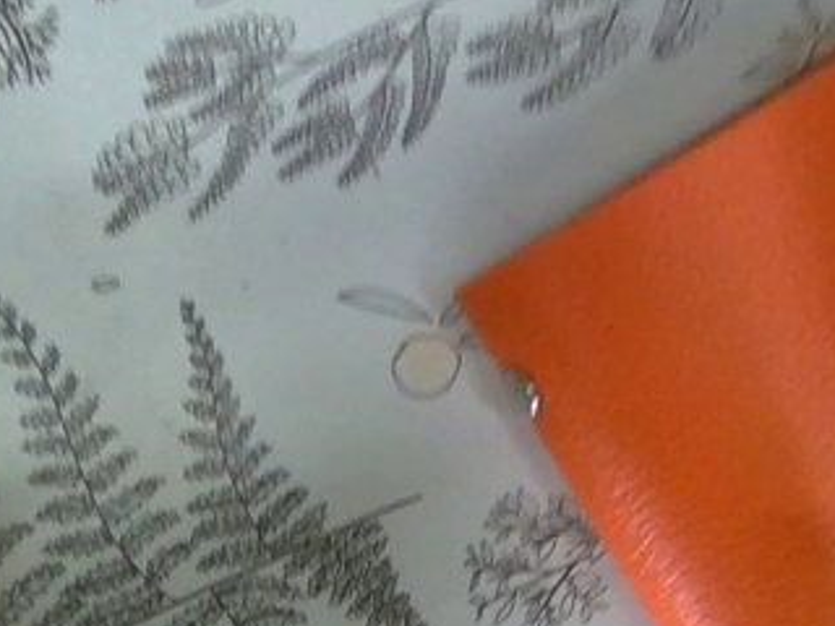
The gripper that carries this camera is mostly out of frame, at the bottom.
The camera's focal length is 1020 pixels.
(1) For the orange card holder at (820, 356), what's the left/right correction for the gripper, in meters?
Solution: 0.047 to the right
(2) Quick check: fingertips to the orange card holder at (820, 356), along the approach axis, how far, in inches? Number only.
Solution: 1.1
